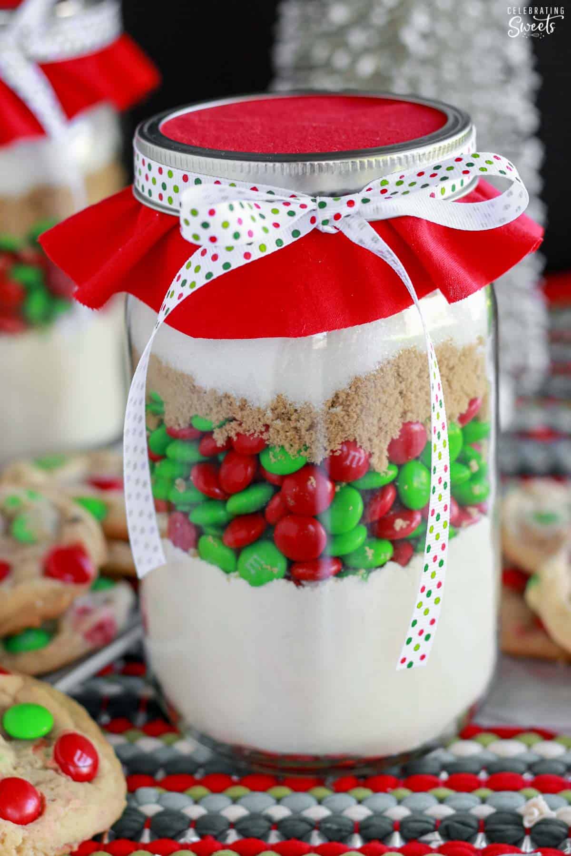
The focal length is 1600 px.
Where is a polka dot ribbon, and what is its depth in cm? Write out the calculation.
Pixel: (274, 228)
Endpoints: (317, 198), (398, 664)
Apparent span = √((398 - 317)² + (664 - 198)²) = 473 px
Real span ≈ 11.9 cm
Depth = focal length × real span / apparent span = 1600 × 11.9 / 473 = 40.3 cm
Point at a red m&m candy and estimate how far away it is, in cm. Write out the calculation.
Pixel: (307, 491)
Endpoints: (282, 496), (334, 484)
Apparent span = √((334 - 282)² + (496 - 484)²) = 53 px
Real span ≈ 1.4 cm
Depth = focal length × real span / apparent span = 1600 × 1.4 / 53 = 42.3 cm
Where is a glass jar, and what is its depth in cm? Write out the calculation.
Pixel: (318, 518)
Endpoints: (312, 764), (328, 158)
Apparent span = √((328 - 312)² + (764 - 158)²) = 606 px
Real span ≈ 16.1 cm
Depth = focal length × real span / apparent span = 1600 × 16.1 / 606 = 42.5 cm
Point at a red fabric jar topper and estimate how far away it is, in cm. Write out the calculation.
Pixel: (301, 266)
Endpoints: (44, 246), (531, 222)
Apparent span = √((531 - 44)² + (246 - 222)²) = 488 px
Real span ≈ 12.6 cm
Depth = focal length × real span / apparent span = 1600 × 12.6 / 488 = 41.3 cm
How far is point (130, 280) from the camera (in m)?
0.42
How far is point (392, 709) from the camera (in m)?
0.44
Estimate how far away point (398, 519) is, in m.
0.42
